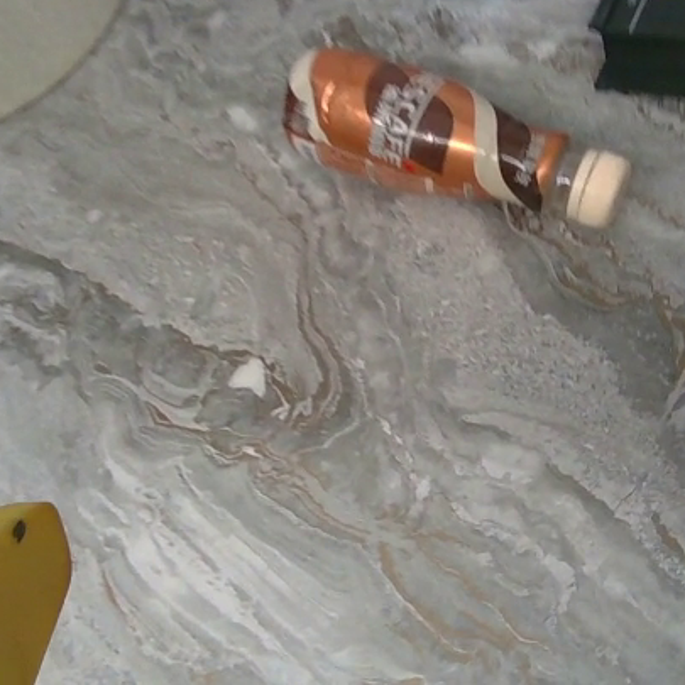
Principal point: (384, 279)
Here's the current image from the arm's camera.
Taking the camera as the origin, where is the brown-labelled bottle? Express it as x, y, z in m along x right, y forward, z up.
(0.005, 0.296, 0.069)
